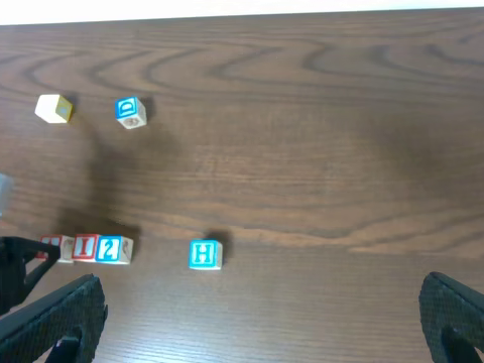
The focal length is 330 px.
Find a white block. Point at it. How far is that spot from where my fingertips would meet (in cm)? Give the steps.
Where the fingertips would meet: at (256, 300), depth ≈ 9.5 cm
White block: at (129, 106), depth ≈ 43.7 cm
Forward = object depth − fingertip depth = 43.7 − 9.5 = 34.2 cm
Right of the fingertips ≈ -17.1 cm
Down from the fingertips ≈ -13.4 cm
Distance = √(forward² + right² + down²) = √(34.2² + (-17.1)² + (-13.4)²) = 40.5 cm
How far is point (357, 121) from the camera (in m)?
0.423
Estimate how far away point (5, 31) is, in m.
0.553
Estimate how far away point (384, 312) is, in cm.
34.9
